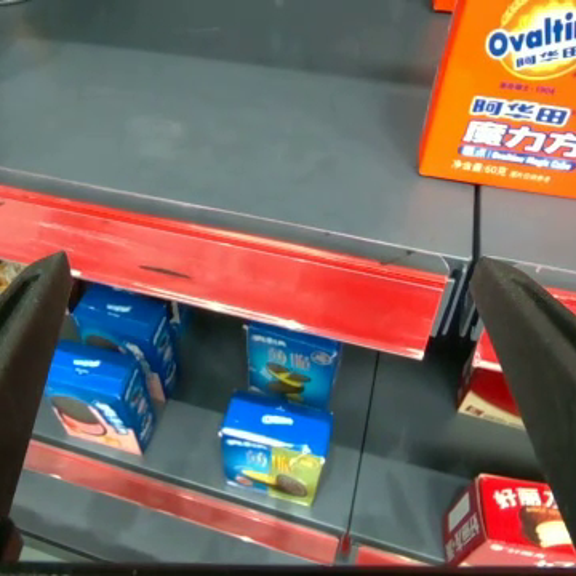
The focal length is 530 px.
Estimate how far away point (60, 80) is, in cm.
32.7
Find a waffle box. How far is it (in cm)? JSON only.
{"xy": [274, 432], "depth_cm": 47.1}
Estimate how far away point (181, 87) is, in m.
0.319
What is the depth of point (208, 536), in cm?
71.1
